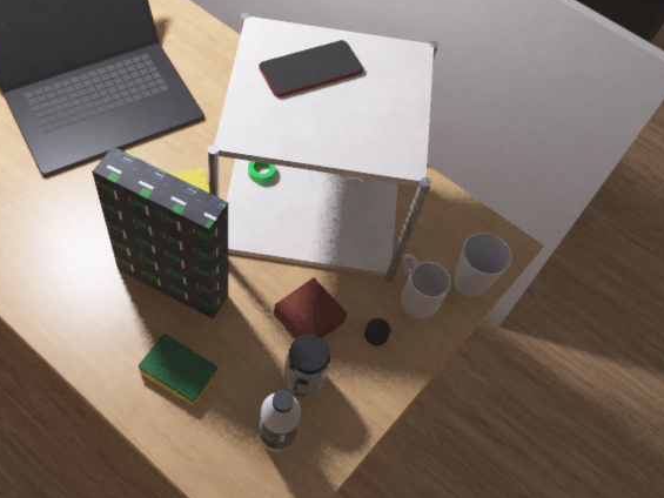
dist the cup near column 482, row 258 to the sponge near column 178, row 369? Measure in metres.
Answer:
0.57m
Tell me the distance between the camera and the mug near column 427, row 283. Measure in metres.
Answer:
1.34m
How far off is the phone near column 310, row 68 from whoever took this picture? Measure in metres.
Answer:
1.19m
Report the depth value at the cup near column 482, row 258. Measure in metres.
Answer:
1.35m
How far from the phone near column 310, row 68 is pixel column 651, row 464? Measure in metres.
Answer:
1.39m
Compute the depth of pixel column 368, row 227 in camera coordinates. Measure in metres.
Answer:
1.38m
